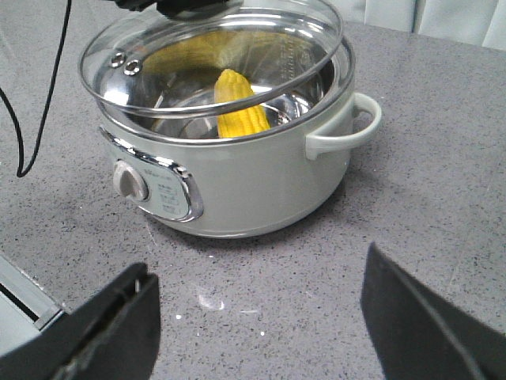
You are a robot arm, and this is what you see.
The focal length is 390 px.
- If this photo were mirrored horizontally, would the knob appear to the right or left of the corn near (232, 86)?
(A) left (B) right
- B
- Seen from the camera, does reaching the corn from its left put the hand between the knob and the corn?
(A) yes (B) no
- A
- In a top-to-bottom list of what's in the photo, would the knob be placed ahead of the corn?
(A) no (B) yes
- A
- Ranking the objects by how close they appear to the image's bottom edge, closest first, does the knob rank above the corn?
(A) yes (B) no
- A
